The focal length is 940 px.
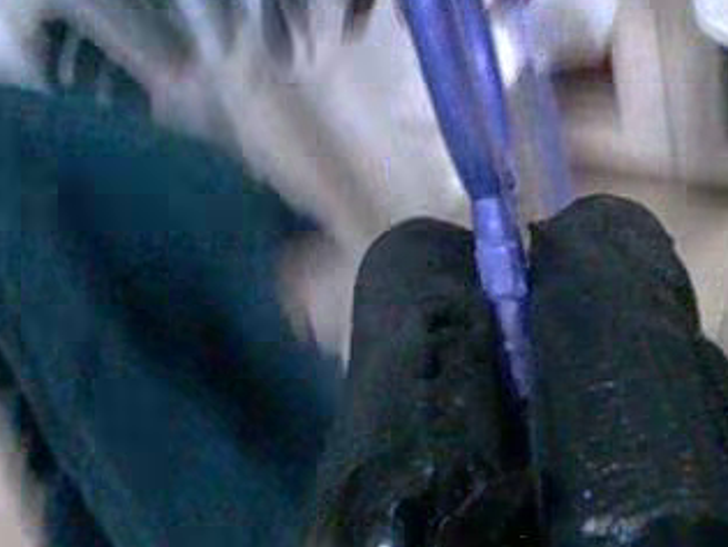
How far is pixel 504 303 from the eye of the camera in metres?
0.079

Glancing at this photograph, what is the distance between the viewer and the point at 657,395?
0.062 metres

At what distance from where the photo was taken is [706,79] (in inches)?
36.73

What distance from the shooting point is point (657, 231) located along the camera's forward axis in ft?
0.280

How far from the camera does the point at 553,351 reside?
69 mm

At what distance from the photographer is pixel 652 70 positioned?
3.105ft

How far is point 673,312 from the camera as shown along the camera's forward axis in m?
0.071
